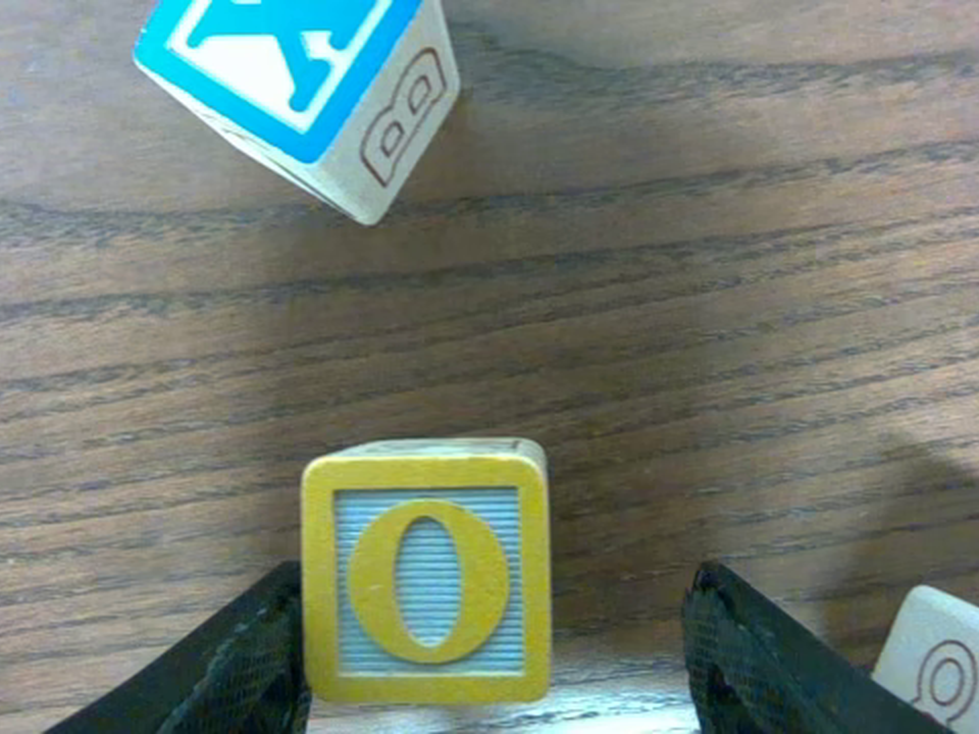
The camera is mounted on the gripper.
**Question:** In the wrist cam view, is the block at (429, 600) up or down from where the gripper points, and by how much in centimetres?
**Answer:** up by 1.3

